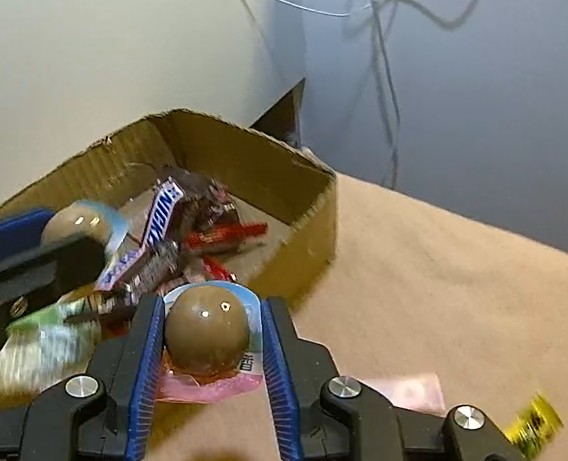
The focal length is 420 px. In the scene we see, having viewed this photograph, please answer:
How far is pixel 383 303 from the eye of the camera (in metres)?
0.25

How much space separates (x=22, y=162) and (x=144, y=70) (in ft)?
0.57

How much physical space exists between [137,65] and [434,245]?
1.138 ft

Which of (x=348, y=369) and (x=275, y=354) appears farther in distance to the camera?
(x=348, y=369)

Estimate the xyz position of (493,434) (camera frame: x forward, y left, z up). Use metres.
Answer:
(0.069, -0.043, -0.040)

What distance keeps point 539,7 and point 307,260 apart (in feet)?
1.70

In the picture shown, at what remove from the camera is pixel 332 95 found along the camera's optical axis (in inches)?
29.44

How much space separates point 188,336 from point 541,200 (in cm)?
71.1

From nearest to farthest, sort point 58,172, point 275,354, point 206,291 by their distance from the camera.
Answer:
point 275,354 < point 206,291 < point 58,172

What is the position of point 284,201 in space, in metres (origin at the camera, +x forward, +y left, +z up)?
(0.288, -0.001, 0.020)

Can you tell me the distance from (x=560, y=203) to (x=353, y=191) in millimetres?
521

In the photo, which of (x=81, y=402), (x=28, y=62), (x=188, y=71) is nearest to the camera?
(x=81, y=402)

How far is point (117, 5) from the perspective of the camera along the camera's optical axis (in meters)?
0.36

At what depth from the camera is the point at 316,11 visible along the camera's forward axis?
0.64m

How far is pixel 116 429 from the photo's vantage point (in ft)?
0.23

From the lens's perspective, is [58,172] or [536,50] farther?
[536,50]

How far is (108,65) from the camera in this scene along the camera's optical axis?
1.241ft

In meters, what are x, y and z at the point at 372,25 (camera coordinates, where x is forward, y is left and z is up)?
(0.613, -0.154, 0.322)

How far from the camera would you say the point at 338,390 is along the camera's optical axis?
0.271 ft

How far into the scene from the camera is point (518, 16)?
0.48 metres

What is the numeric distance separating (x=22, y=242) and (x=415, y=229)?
0.24 metres

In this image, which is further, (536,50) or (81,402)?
(536,50)

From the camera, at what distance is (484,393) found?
0.20m
